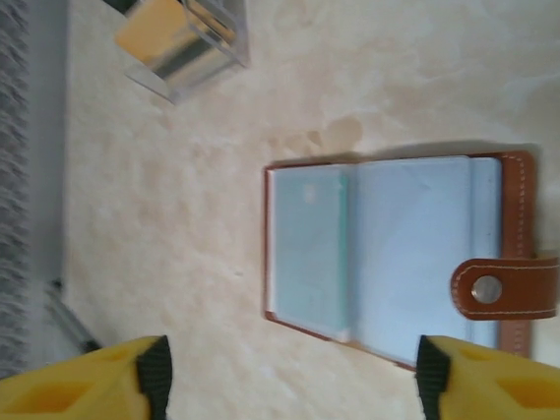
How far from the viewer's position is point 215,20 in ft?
0.884

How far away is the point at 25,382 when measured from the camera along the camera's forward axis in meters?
0.072

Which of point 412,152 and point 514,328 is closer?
point 514,328

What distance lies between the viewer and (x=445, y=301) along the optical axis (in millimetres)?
167

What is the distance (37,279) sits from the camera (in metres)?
0.679

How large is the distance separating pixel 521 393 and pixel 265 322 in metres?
0.216

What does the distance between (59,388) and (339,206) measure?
6.22 inches

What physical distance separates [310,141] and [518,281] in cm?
14.0

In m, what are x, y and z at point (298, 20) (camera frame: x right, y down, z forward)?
(0.012, -0.118, 0.239)

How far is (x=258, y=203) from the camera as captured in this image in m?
0.272

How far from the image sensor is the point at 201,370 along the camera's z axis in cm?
33.5

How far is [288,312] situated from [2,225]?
599mm

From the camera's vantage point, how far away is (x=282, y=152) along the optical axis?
0.831 ft

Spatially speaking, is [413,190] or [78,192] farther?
[78,192]

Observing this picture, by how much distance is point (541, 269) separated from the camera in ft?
0.436

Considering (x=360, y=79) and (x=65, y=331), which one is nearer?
(x=360, y=79)

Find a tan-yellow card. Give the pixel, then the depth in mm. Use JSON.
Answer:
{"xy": [158, 29], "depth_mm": 282}

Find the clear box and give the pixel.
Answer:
(180, 38)

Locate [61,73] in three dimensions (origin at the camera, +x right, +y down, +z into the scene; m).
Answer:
(-0.363, -0.227, 0.648)
